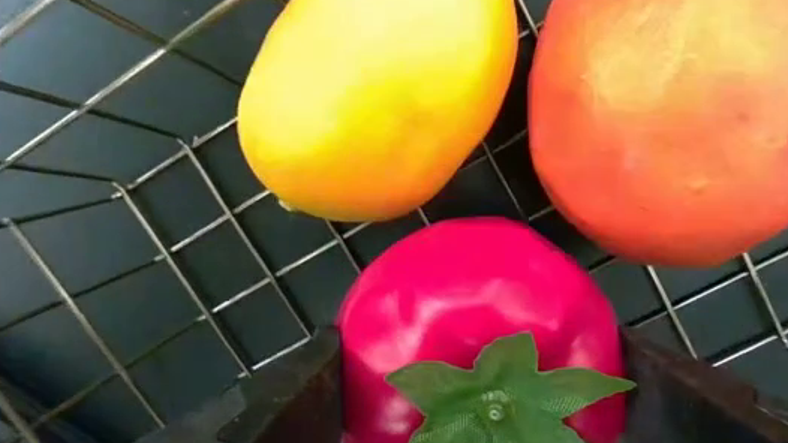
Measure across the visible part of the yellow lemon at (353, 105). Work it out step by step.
Real size ≈ 5.9 cm
Edge pixels: (238, 105), (501, 105)
Apparent size = 501 − 238 = 263 px
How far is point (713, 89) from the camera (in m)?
0.084
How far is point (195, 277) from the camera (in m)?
0.173
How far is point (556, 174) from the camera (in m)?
0.109
